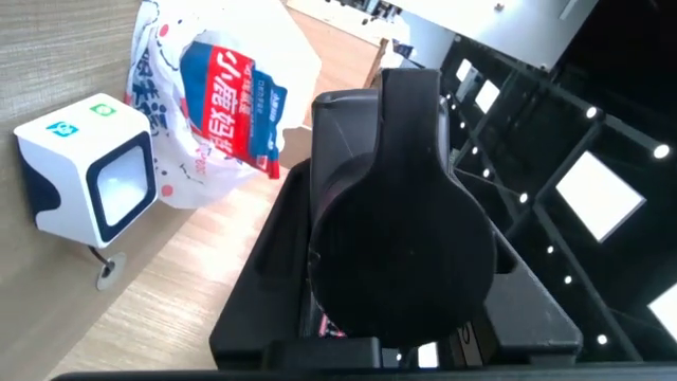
Query: At what distance from the camera does the point at column 316, row 37 appear?
Result: Approx. 856 millimeters.
Query: At what distance from the camera does the point at column 196, row 101 appear?
Result: Approx. 388 millimeters.
Query: At what distance from the camera does the point at column 219, row 215 appear?
Result: Approx. 752 millimeters.
Query: At what distance from the camera does the point at column 218, row 74 appear?
Result: Approx. 378 millimeters.
Query: At what distance from the camera does the point at column 119, row 56 appear?
Result: Approx. 330 millimeters.
Query: At what distance from the camera does the point at column 125, row 130 appear?
Result: Approx. 295 millimeters.
